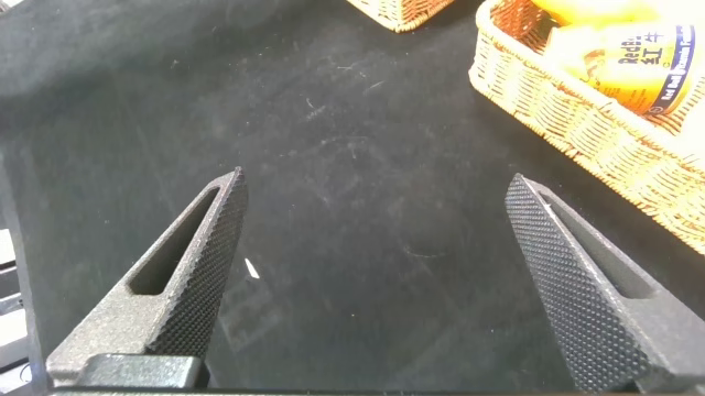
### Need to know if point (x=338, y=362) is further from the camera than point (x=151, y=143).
No

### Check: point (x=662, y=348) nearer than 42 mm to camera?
No

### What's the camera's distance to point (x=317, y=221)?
Around 313 mm

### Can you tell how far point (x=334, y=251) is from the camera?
Around 297 mm

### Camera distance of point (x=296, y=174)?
Around 340 mm

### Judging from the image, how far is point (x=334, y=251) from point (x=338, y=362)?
Around 85 mm

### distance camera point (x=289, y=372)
Around 261 mm

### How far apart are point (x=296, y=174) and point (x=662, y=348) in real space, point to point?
Around 300 mm

